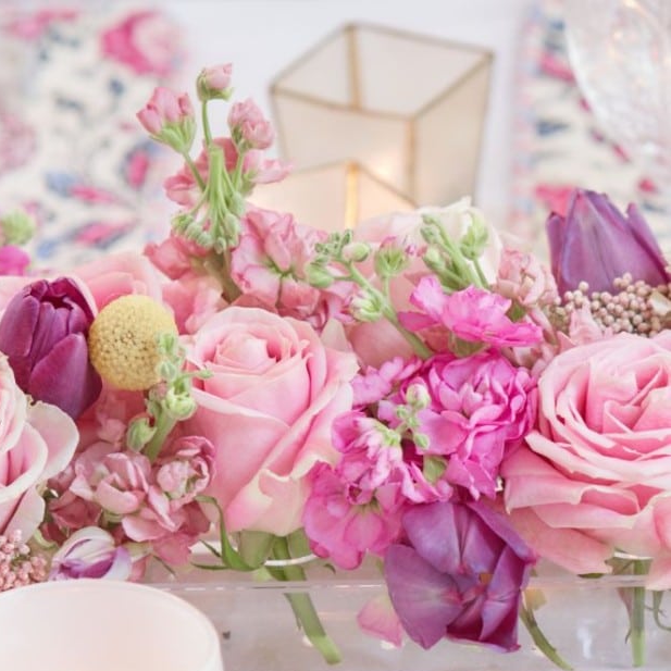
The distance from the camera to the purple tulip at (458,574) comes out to six hundred ninety-one millimetres.
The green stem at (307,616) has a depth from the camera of seven hundred thirty-six millimetres.
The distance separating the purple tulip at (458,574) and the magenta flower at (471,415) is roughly fifty millimetres.
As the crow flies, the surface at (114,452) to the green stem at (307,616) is eighty-five millimetres.
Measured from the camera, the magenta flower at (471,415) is six hundred seventy-nine millimetres away.
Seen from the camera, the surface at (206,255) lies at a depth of seven hundred twenty-five millimetres.
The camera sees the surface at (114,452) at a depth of seven hundred nine millimetres.
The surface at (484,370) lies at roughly six hundred eighty-five millimetres from the camera.
